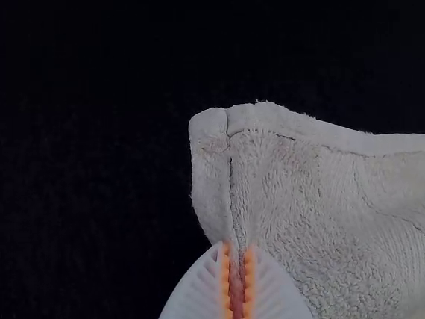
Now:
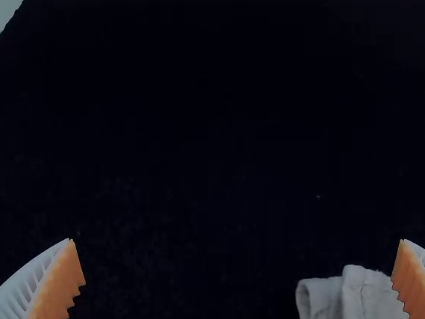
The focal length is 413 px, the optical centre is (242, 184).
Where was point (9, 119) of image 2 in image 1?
out of view
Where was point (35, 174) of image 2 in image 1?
out of view
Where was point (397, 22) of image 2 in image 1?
out of view
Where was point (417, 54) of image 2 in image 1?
out of view
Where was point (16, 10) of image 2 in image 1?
out of view
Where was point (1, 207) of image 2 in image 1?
out of view
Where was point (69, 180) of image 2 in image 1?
out of view
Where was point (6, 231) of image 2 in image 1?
out of view
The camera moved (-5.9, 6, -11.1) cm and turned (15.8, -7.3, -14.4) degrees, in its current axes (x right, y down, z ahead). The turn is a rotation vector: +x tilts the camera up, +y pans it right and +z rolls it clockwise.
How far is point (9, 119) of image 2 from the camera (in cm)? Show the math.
Match in image 1: out of view, so can't triangulate
Depth by eye ≈ 28.5 cm
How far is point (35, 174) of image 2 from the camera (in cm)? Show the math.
Match in image 1: out of view, so can't triangulate
Depth by eye ≈ 26.4 cm
